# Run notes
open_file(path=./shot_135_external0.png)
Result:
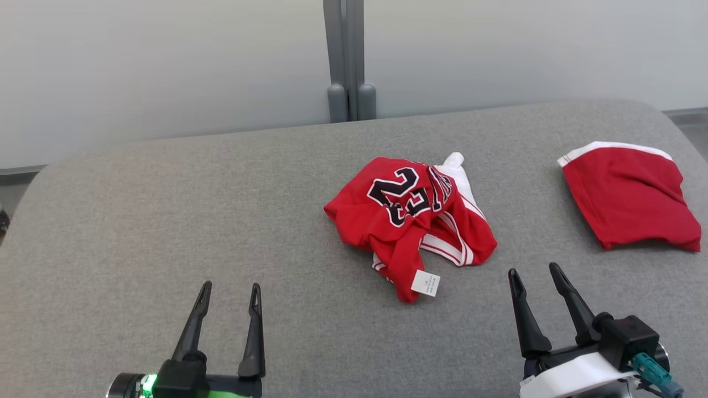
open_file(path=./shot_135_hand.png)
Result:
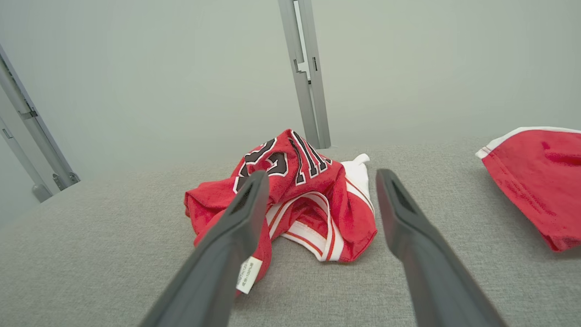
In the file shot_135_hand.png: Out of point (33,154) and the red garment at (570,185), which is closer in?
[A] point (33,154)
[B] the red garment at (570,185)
[B]
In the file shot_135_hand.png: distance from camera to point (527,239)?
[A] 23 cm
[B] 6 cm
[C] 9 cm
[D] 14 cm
[A]
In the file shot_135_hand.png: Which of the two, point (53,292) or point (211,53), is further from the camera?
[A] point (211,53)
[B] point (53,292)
[A]
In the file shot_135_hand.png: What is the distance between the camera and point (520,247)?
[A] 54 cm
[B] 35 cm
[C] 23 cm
[C]
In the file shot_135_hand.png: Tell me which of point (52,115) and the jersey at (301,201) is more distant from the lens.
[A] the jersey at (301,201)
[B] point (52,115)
[B]
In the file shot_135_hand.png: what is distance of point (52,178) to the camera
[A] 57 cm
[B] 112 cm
[B]
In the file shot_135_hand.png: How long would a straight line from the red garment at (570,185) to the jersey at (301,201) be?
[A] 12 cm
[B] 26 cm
[B]
